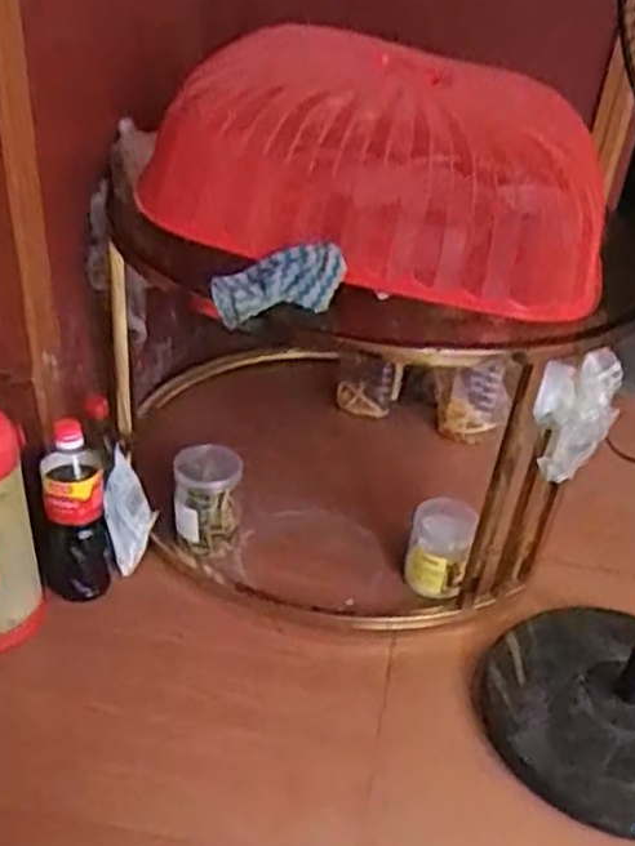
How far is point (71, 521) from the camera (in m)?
1.11
